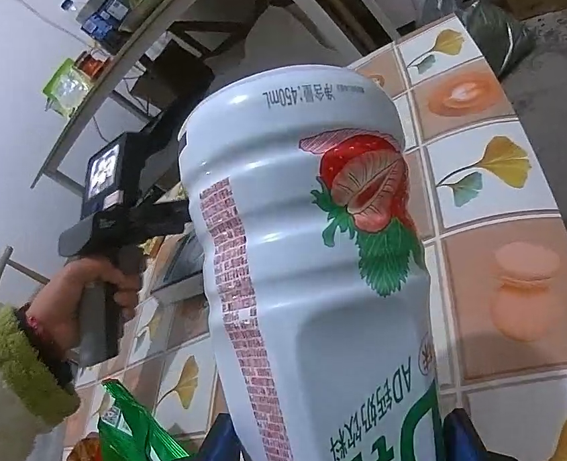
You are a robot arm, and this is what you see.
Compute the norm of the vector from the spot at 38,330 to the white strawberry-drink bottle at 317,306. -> That's roughly 314 millimetres.
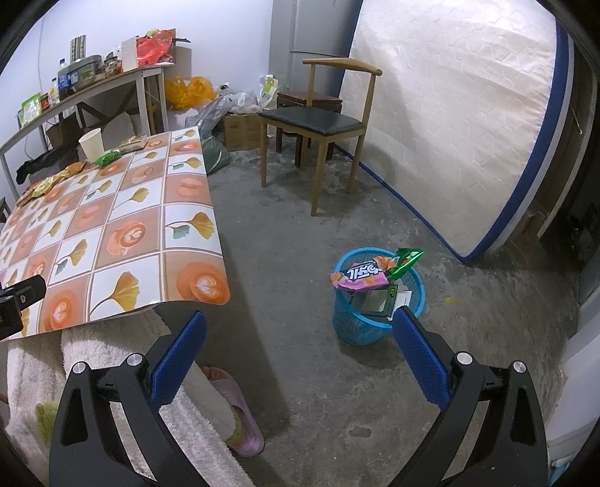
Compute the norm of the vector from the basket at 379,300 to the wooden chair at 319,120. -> That's roughly 754 millimetres.
